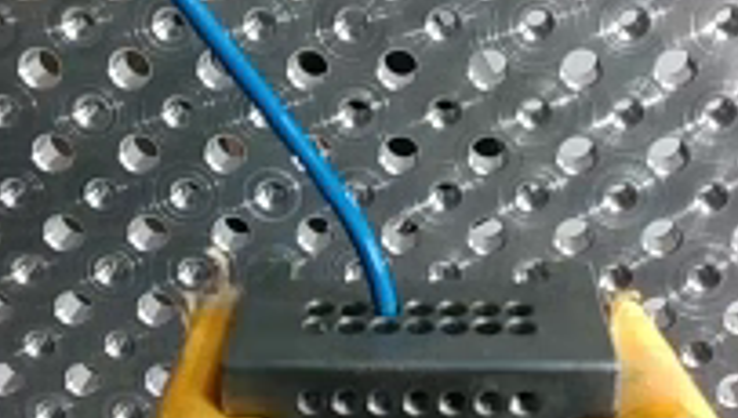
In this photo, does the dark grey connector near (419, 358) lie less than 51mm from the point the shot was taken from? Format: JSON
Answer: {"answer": false}
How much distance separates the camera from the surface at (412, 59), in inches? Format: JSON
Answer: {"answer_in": 9.4}
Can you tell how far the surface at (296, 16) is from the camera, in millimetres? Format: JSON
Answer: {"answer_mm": 237}
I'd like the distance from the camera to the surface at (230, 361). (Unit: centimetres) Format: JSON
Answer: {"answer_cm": 11.5}
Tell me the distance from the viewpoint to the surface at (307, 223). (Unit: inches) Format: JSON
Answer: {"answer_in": 10.1}
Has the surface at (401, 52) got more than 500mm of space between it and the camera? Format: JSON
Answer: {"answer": false}
